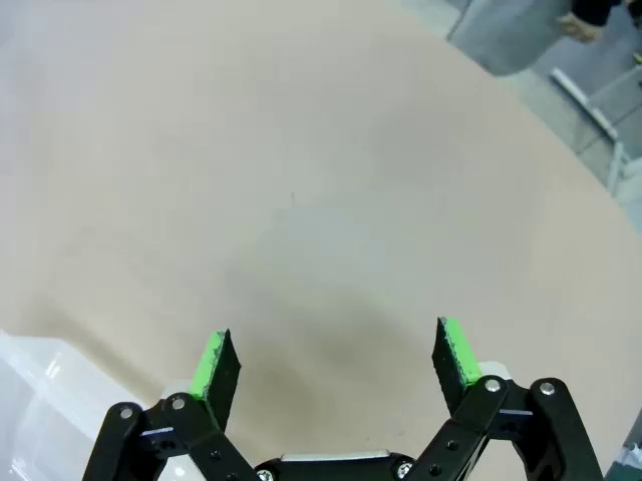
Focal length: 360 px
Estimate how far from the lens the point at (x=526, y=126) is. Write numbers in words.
twenty-eight centimetres
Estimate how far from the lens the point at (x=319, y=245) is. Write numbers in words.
twenty-five centimetres
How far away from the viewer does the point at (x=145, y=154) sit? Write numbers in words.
twenty-four centimetres
